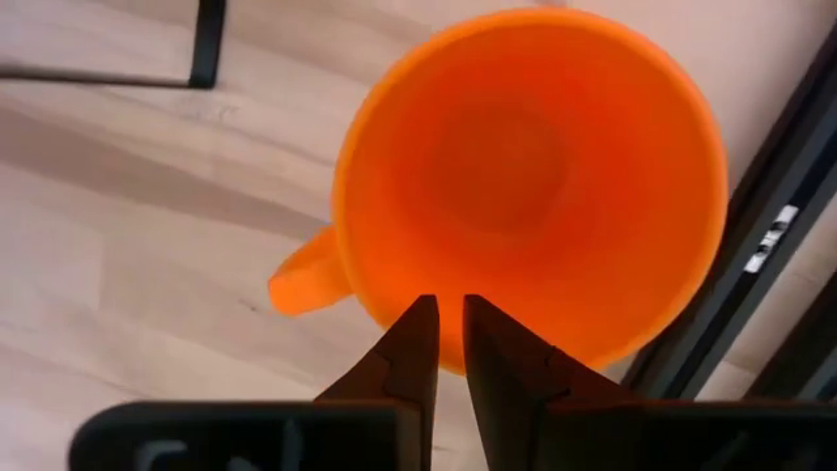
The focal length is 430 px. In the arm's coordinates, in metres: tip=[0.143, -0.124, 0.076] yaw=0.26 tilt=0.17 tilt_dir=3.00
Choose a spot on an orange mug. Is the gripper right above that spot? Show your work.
Orange mug: pixel (530, 195)
Where the gripper would land: (468, 233)
Offset right in the image ≈ 0.025 m
Offset up in the image ≈ 0.015 m
Image right, in the arm's axes = (cos(yaw), sin(yaw)) = (cos(0.26), sin(0.26)) = (0.966, 0.257)
Image up, in the arm's axes = (-sin(yaw), cos(yaw)) = (-0.257, 0.966)
Move = offset right × image right + offset up × image up = 0.025 × (0.966, 0.257) + 0.015 × (-0.257, 0.966) = (0.020, 0.021) m
New position = tip + move = (0.143, -0.124) + (0.020, 0.021) = (0.163, -0.103) m
Length of the move = √(0.020² + 0.021²) = 0.029 m
Lined up (within 0.02 m)? 0.029 ≥ 0.02, so no
